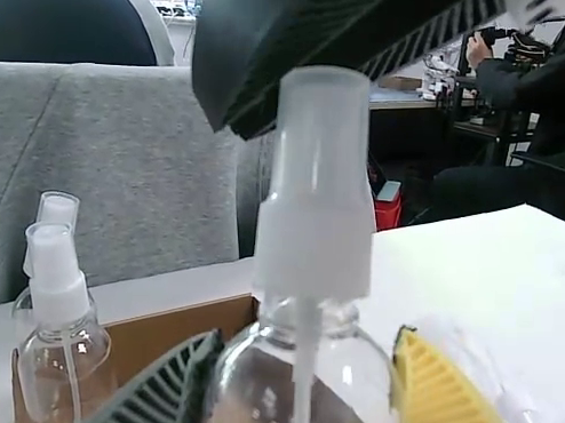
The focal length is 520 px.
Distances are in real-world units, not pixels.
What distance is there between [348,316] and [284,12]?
2.31 inches

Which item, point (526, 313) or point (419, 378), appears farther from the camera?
point (526, 313)

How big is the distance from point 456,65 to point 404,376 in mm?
2371

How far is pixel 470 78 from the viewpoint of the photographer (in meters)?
2.11

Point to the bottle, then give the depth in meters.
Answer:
[295, 413], 0.095 meters

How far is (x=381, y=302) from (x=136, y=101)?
278 millimetres

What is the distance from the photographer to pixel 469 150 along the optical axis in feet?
7.39

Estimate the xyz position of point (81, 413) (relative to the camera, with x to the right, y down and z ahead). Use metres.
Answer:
(-0.097, 0.098, 0.246)

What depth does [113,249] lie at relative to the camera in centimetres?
47.7

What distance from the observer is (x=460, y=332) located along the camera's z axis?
1.416ft

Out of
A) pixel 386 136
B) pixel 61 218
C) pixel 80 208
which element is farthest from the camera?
pixel 386 136

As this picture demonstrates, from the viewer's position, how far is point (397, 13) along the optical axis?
0.12 metres

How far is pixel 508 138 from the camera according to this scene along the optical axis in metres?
1.99

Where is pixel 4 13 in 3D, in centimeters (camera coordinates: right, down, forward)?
(-40.3, -28.7, 76.1)

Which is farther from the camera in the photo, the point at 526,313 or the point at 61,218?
the point at 526,313

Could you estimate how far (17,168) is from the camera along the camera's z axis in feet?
1.35

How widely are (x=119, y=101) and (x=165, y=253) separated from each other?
6.17 inches

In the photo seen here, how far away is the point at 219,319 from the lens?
0.36 meters
